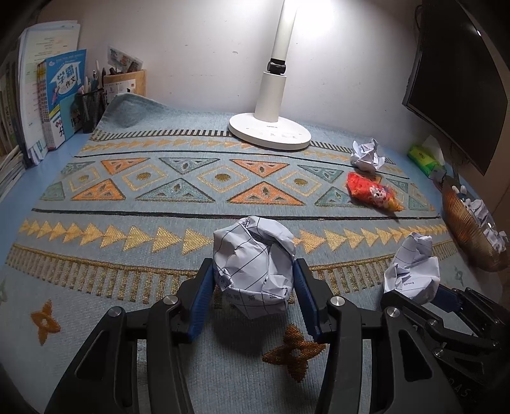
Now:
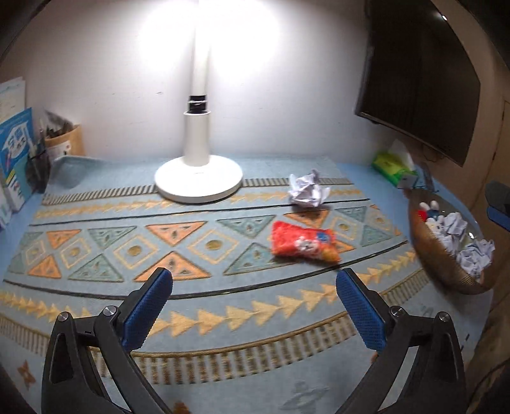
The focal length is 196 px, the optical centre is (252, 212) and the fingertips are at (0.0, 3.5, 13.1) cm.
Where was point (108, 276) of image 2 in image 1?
[193, 197]
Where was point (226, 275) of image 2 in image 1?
[317, 205]
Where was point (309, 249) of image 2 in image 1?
[379, 196]
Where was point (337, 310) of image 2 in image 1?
[402, 248]
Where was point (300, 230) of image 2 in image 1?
[370, 182]
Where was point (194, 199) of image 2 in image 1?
[274, 145]
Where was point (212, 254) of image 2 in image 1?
[301, 188]
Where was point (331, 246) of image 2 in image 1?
[393, 198]
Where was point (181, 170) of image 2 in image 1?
[254, 121]
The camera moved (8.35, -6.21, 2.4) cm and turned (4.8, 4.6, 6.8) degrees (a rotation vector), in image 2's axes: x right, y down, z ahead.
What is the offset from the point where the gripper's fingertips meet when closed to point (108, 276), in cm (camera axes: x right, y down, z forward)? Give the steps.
Same point in image 1: (193, 197)
Lens distortion: too large to triangulate
Estimated depth ≈ 16.4 cm
Right of the camera ≈ -15.9 cm
Down from the camera ≈ 7.1 cm
From the fingertips = (right, down, depth) − fingertips = (-15.9, 7.1, 16.4) − (0.0, 3.5, 13.1) = (-15.9, 3.6, 3.3) cm
Between the fingers? no
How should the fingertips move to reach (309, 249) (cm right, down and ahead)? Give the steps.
Same point in image 1: (379, 196)
Lens distortion: too large to triangulate
Estimated depth ≈ 20.8 cm
Right of the camera ≈ 6.3 cm
Down from the camera ≈ 4.1 cm
From the fingertips = (right, down, depth) − fingertips = (6.3, 4.1, 20.8) − (0.0, 3.5, 13.1) = (6.3, 0.6, 7.7) cm
Between the fingers? no
